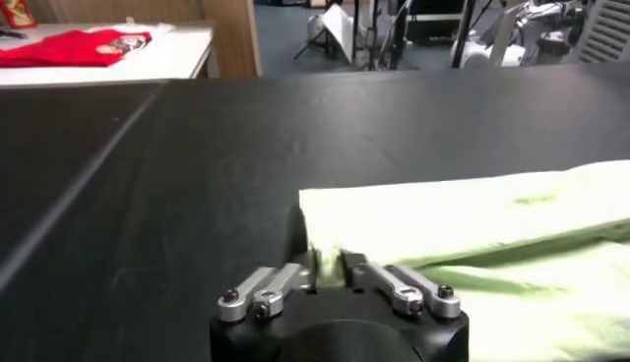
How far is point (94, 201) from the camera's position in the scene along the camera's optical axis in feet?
1.10

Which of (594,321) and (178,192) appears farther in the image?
(178,192)

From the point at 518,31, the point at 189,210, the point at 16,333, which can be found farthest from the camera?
the point at 518,31

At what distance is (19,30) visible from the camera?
0.97m

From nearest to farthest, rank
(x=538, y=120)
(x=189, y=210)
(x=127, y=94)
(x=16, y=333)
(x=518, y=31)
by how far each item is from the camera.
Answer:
(x=16, y=333) < (x=189, y=210) < (x=538, y=120) < (x=127, y=94) < (x=518, y=31)

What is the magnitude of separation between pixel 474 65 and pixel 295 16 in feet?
11.03

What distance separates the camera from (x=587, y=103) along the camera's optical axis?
51.7 centimetres

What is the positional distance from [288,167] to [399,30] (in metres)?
2.13

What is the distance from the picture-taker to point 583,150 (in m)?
0.41

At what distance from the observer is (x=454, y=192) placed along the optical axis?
314 mm

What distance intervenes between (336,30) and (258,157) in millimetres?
3078

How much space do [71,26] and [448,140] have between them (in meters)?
1.23

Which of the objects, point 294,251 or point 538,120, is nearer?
point 294,251

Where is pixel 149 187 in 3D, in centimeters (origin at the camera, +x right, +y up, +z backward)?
(-18.4, -0.6, -35.5)

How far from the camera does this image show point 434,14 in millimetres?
3631

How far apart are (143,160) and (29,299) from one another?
192 millimetres

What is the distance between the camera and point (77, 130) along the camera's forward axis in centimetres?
46.1

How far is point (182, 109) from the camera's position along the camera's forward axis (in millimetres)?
510

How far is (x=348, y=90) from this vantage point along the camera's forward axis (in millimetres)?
563

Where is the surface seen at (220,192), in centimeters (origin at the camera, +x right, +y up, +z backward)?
(-10.1, -1.1, -34.6)

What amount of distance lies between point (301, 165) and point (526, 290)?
0.816 feet

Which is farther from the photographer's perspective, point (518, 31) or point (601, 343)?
point (518, 31)

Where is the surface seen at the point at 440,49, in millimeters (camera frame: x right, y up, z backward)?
(1367, 1448, -3522)
